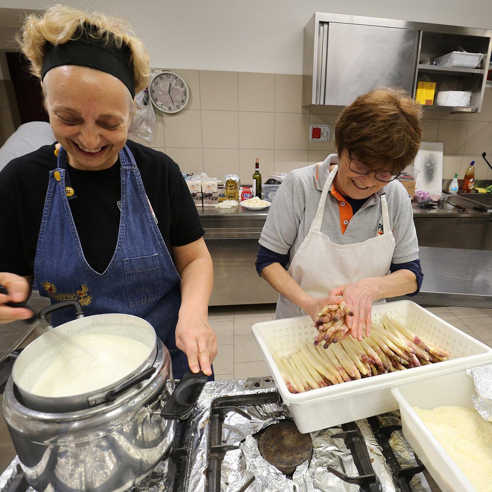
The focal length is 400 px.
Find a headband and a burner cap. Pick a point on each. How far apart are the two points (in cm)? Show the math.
Headband: pixel (91, 57), depth: about 78.0 cm
Burner cap: pixel (285, 446), depth: about 80.2 cm
Difference in the image plane: about 85.6 cm
Depth difference = 80.2 - 78.0 = 2.2 cm
Distance = sqrt(difference in the image plane^2 + depth difference^2) = sqrt(85.6^2 + 2.2^2) = 85.6 cm
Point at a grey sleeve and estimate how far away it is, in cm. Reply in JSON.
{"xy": [283, 217], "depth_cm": 126.3}
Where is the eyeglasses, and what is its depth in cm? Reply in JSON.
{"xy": [367, 169], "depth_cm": 108.2}
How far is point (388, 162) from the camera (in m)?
1.053
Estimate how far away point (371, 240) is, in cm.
123.0
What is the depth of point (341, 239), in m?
1.244
